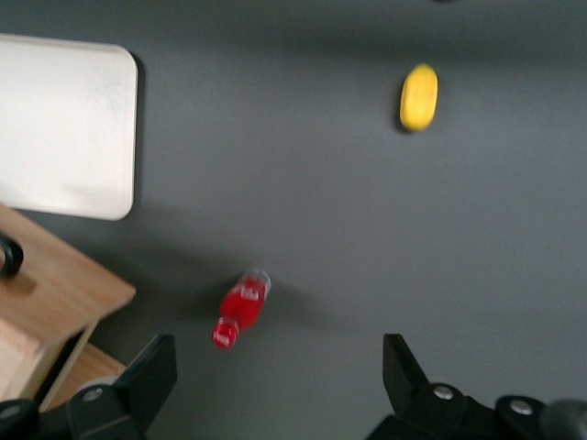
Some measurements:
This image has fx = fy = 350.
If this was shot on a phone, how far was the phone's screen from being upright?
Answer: around 80°
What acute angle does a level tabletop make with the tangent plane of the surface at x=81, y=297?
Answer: around 89°
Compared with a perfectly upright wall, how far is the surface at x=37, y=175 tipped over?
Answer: around 90°
